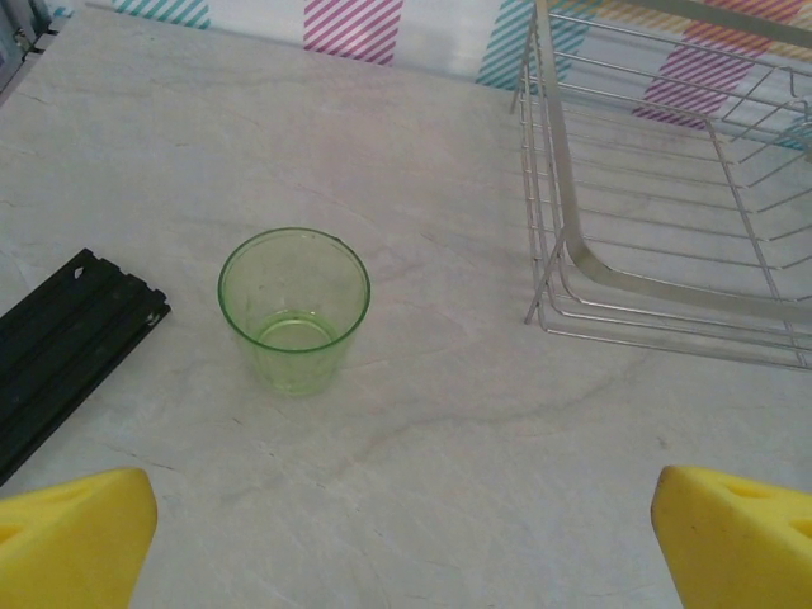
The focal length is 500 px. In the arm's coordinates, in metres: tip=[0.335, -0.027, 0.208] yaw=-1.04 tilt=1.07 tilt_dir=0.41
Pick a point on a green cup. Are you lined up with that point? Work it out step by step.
Green cup: at (294, 308)
Going straight down, the gripper lands at: (326, 590)
Error right in the image ≈ -0.033 m
Error up in the image ≈ 0.157 m
Image right, in the arm's axes = (cos(yaw), sin(yaw)) = (cos(-1.04), sin(-1.04)) = (0.506, -0.862)
Image up, in the arm's axes = (-sin(yaw), cos(yaw)) = (0.862, 0.506)
Move = error right × image right + error up × image up = -0.033 × (0.506, -0.862) + 0.157 × (0.862, 0.506) = (0.119, 0.108) m
Goal = tip + move = (0.335, -0.027) + (0.119, 0.108) = (0.454, 0.081) m
Length of the move = √(0.119² + 0.108²) = 0.161 m
Lined up (within 0.02 m)? 0.161 ≥ 0.02, so no
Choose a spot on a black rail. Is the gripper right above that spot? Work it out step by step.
Black rail: at (64, 357)
Going straight down, the gripper lands at: (326, 590)
Error right in the image ≈ -0.149 m
Error up in the image ≈ 0.105 m
Image right, in the arm's axes = (cos(yaw), sin(yaw)) = (cos(-1.04), sin(-1.04)) = (0.506, -0.862)
Image up, in the arm's axes = (-sin(yaw), cos(yaw)) = (0.862, 0.506)
Move = error right × image right + error up × image up = -0.149 × (0.506, -0.862) + 0.105 × (0.862, 0.506) = (0.015, 0.182) m
Goal = tip + move = (0.335, -0.027) + (0.015, 0.182) = (0.350, 0.155) m
Length of the move = √(0.015² + 0.182²) = 0.183 m
Lined up (within 0.02 m)? 0.183 ≥ 0.02, so no
